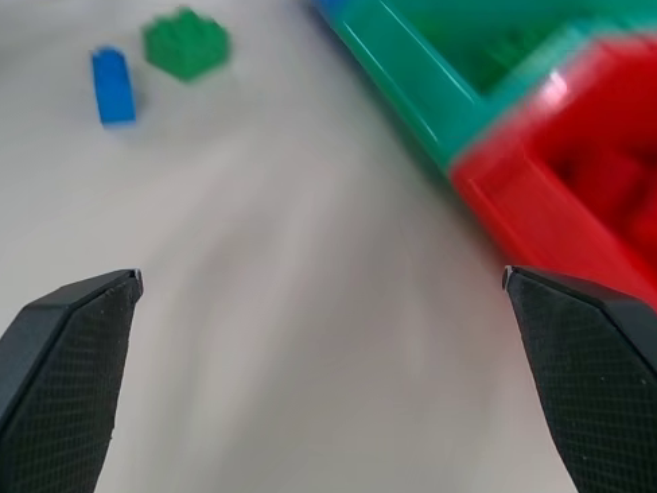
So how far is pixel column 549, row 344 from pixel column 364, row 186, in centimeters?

15.1 centimeters

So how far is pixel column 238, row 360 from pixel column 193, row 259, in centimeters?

4.5 centimeters

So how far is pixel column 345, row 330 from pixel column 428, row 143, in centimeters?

8.2 centimeters

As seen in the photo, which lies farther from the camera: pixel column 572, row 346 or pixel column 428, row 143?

pixel column 428, row 143

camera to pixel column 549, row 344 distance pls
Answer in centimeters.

8.9 centimeters

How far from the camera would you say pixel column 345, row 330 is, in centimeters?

18.2 centimeters

